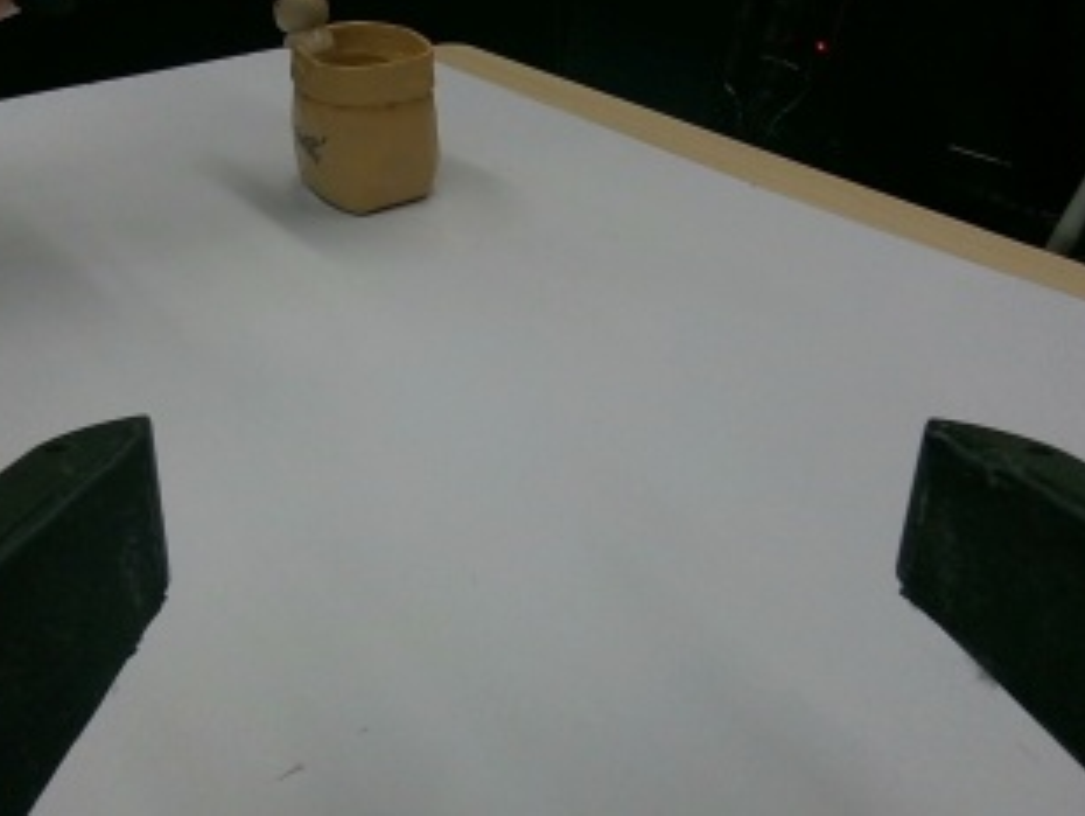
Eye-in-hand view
Input: width of the tan pot near [365, 85]?
Output: Width-wise, the tan pot near [365, 85] comes in at 7.1cm.
Input: Actual length of the tan pot near [365, 85], please.
Output: The estimate for the length of the tan pot near [365, 85] is 10.3cm.
